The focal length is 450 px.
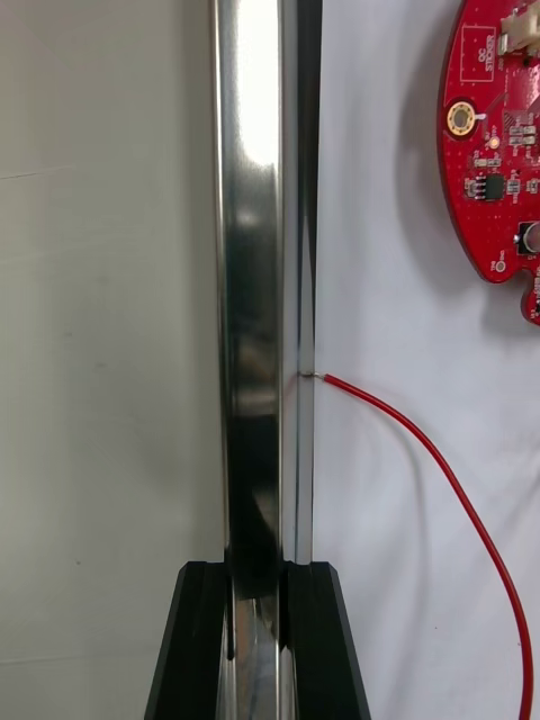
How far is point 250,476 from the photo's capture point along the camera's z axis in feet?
0.296

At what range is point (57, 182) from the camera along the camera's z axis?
0.101 metres

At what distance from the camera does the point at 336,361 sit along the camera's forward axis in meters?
0.112

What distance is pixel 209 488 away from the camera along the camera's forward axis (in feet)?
0.387

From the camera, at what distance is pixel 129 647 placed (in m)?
0.132

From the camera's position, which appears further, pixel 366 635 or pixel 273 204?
pixel 366 635

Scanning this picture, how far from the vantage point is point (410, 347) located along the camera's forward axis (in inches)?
4.43

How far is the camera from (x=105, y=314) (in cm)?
10.8

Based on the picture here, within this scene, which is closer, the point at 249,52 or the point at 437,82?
the point at 249,52

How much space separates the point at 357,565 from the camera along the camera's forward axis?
0.417 ft

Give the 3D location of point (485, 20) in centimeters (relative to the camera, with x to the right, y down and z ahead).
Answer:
(4.6, -7.0, 9.1)

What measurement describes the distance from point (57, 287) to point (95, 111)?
41mm

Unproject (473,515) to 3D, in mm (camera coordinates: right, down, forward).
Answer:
(60, 44, 125)

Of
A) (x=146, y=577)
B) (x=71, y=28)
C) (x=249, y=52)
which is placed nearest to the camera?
(x=249, y=52)

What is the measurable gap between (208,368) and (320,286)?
0.111 feet

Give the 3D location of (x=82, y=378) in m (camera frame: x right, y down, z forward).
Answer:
(-0.045, 0.005, 0.112)

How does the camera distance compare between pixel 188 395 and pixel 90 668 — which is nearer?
pixel 188 395

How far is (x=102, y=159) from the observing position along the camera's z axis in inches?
3.94

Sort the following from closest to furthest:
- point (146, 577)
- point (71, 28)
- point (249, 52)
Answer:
1. point (249, 52)
2. point (71, 28)
3. point (146, 577)

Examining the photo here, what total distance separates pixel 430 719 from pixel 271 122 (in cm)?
17.9

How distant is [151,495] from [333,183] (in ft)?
0.301

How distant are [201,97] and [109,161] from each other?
25 mm

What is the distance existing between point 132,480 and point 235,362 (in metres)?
0.056
